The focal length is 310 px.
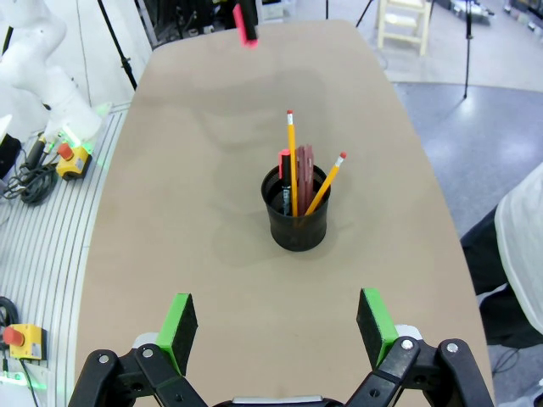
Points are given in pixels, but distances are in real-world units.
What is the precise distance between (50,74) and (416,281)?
94.7 cm

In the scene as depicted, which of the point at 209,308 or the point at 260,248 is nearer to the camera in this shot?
the point at 209,308

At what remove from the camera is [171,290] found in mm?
417

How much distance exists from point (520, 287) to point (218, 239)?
0.550 m

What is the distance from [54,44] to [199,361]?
84.4 cm

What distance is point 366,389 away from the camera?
0.080m

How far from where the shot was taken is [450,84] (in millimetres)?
1983

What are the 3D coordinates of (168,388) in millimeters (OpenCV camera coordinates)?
(-33, 56, 83)

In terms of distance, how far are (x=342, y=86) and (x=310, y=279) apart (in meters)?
0.420

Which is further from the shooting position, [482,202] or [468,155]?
[468,155]

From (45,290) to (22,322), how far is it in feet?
0.366

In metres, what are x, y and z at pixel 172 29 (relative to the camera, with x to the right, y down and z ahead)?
(-1.028, -1.879, 2.676)

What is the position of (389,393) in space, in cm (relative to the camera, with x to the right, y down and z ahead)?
(3.5, 5.6, 7.8)

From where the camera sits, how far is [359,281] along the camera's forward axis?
1.304ft

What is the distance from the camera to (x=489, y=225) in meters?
0.578

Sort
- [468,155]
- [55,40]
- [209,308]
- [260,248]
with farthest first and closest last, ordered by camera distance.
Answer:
1. [468,155]
2. [55,40]
3. [260,248]
4. [209,308]

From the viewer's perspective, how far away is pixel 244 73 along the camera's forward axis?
0.666 meters

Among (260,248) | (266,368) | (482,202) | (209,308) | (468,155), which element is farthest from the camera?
(468,155)

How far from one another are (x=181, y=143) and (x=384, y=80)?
0.454 meters

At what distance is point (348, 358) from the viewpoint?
347 mm

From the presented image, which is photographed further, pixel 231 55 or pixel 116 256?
pixel 231 55

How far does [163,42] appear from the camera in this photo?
2.525 m

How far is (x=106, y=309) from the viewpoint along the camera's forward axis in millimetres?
408
